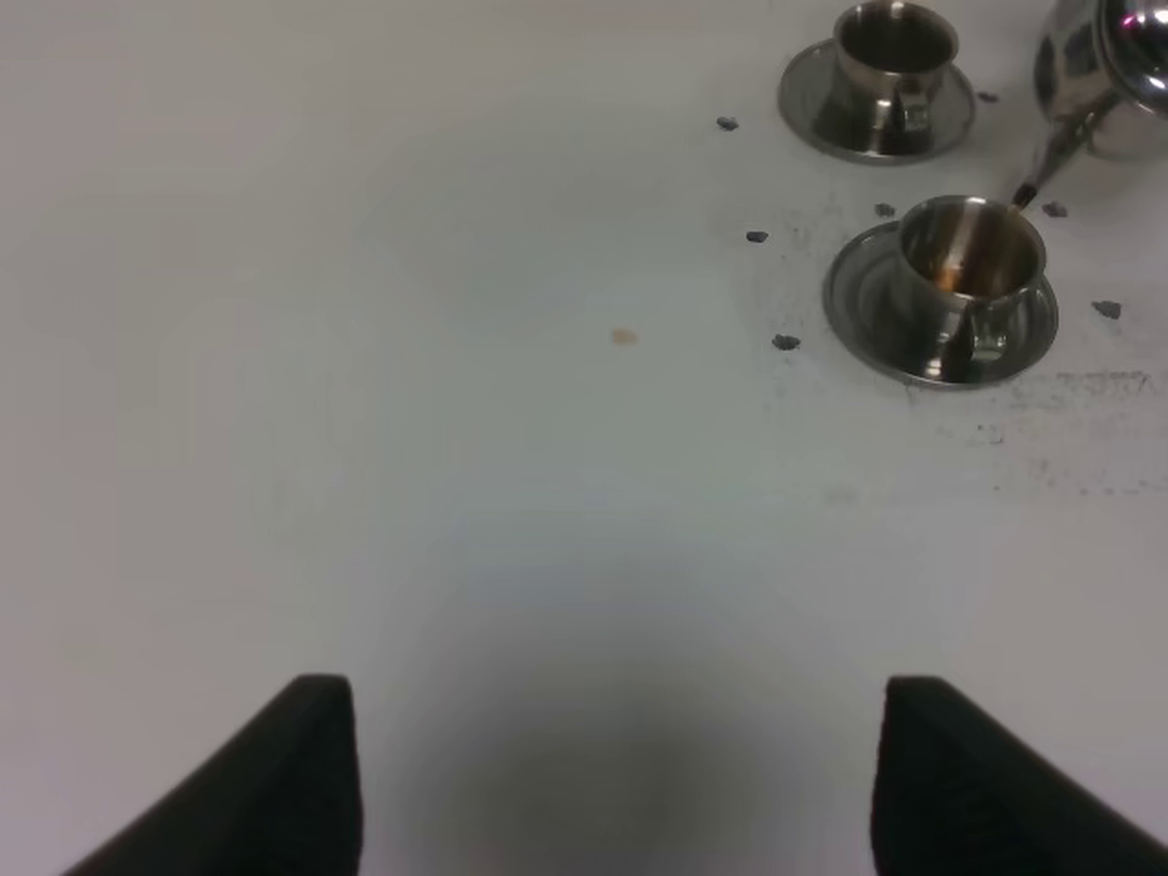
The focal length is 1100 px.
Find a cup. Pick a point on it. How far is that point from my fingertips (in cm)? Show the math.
Where the fingertips would meet: pixel (624, 714), depth ~ 12.4 cm
Cup: pixel (971, 260), depth ~ 46.0 cm
Ahead = object depth - fingertip depth = 46.0 - 12.4 = 33.6 cm
Right of the fingertips ~ 15.2 cm
Down from the fingertips ~ -10.6 cm
Total distance = sqrt(ahead**2 + right**2 + down**2) = sqrt(33.6**2 + 15.2**2 + (-10.6)**2) = 38.4 cm
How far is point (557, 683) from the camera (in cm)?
38.3
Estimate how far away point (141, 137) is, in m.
0.536
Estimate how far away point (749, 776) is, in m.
0.365
